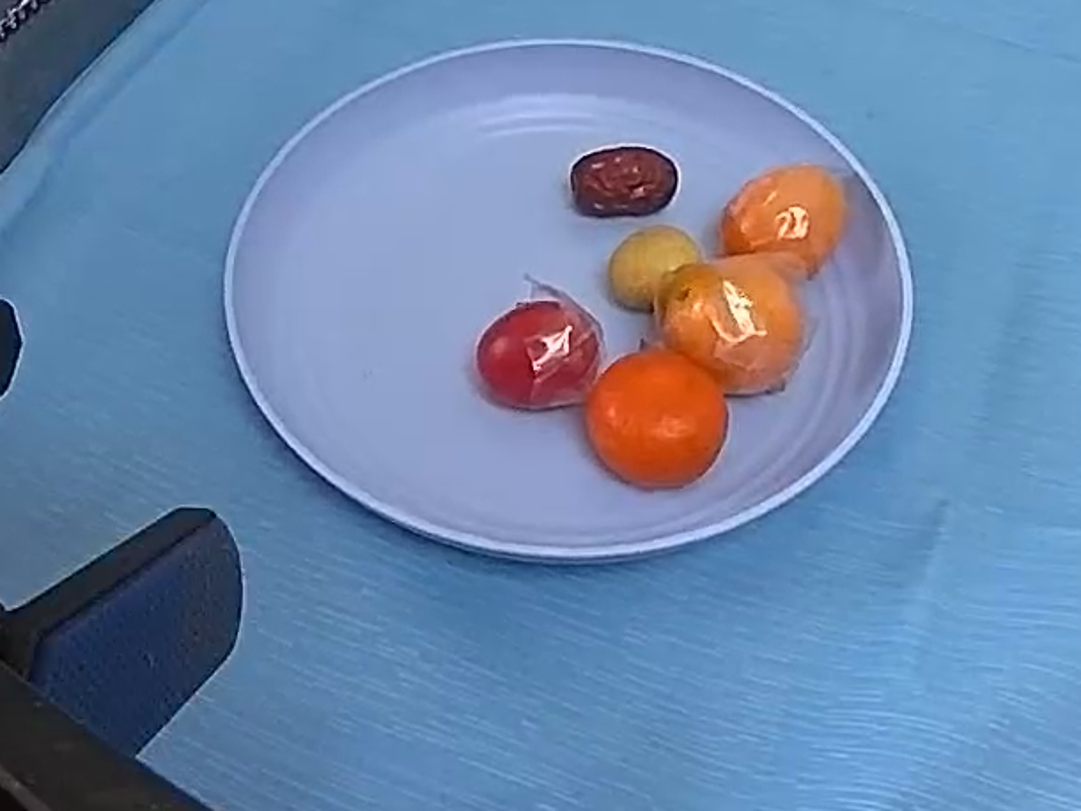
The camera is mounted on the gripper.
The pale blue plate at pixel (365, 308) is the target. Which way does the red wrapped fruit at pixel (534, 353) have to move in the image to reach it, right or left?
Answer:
left
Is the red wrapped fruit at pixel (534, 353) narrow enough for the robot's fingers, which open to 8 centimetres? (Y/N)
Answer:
Y
